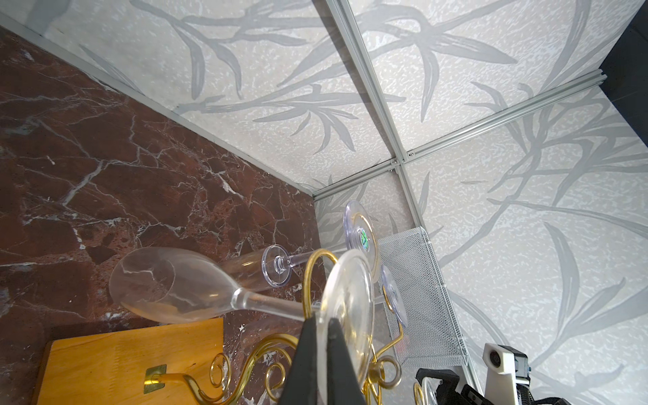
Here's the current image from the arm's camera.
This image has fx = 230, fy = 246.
Give an estimate of the distance between pixel 122,209 and pixel 181,31. Give it in cm. Round it.
=> 29 centimetres.
What is the distance between the camera and pixel 341,259? Give it in cm. Round it.
=> 11 centimetres.
Which sits closer to the camera, pixel 139,160 or pixel 109,328, in this frame?
=> Pixel 109,328.
how far is pixel 139,160 from pixel 182,200 in real life
Give it in cm. Round it.
=> 9 centimetres.
depth of pixel 181,31 relative to pixel 278,340, how much more
Give it in cm. Round it.
=> 15 centimetres.
If you stretched a string from pixel 341,259 straight to pixel 109,328, how long would it be? Give it in cm. Round it.
=> 36 centimetres.
Is pixel 182,200 more in the foreground than pixel 122,209?
=> Nope.
